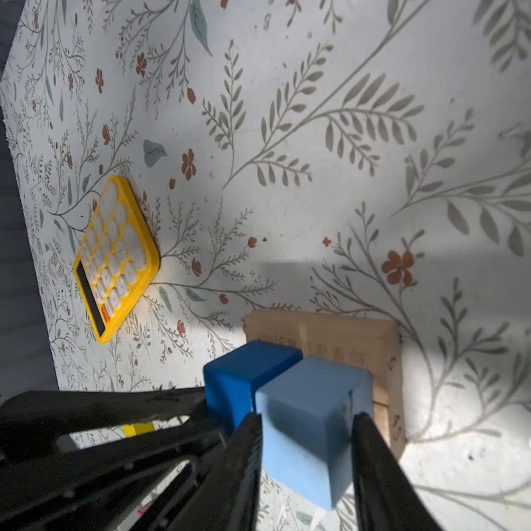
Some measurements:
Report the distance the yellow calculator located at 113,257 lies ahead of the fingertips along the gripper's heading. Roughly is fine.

0.16 m

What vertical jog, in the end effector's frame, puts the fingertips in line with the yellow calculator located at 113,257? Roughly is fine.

0.02 m down

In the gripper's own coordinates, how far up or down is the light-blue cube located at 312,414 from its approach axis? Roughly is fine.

0.01 m up

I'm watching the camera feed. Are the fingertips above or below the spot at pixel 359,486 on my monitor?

above

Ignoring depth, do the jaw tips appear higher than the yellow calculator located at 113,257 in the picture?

no

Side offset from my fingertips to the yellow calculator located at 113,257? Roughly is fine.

0.16 m to the left

